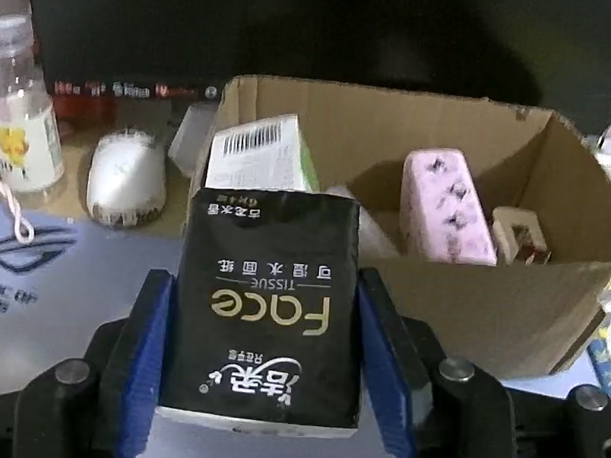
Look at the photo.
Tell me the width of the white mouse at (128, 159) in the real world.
I'd put it at 5.9 cm.
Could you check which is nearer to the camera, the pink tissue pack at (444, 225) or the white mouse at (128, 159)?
The pink tissue pack is in front.
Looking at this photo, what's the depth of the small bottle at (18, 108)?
It's roughly 30.8 cm from the lens.
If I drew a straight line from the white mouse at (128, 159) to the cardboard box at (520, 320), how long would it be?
Straight line: 28.4 cm.
